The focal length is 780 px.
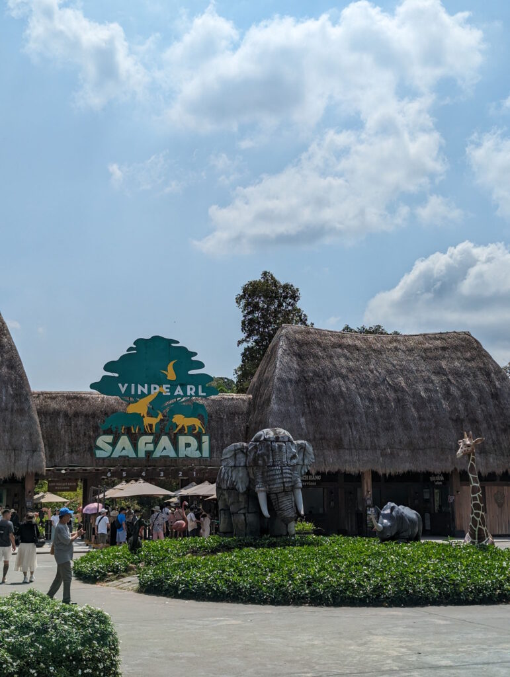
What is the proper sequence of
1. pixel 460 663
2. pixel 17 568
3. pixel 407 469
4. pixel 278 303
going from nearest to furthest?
pixel 460 663
pixel 17 568
pixel 407 469
pixel 278 303

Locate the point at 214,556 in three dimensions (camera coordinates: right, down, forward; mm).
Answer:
(-738, 3985, 14234)

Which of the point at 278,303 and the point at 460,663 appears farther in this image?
the point at 278,303

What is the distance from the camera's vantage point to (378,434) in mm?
29188

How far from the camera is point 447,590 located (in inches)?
424

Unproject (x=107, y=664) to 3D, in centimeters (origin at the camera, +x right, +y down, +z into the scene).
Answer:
(-116, 256, 612)

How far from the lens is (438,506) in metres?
31.0

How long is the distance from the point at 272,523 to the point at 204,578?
16.2 ft

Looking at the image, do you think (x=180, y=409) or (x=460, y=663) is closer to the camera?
(x=460, y=663)

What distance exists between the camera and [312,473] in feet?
93.9

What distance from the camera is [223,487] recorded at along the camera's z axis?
16.9 m

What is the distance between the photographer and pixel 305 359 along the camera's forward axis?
30766 mm

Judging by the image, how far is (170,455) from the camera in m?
30.3

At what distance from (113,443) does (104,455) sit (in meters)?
0.59

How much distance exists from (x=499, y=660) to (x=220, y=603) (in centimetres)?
511

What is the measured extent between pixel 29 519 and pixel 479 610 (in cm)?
899

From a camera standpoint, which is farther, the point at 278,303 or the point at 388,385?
the point at 278,303

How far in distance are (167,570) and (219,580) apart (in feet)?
5.14

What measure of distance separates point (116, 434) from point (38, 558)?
791cm

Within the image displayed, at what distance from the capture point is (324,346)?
3175 cm

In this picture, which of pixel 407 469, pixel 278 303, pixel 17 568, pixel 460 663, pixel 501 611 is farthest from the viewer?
pixel 278 303

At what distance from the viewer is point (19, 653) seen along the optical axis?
18.7 feet

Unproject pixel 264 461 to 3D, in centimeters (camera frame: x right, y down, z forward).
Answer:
(21, 255, 1611)
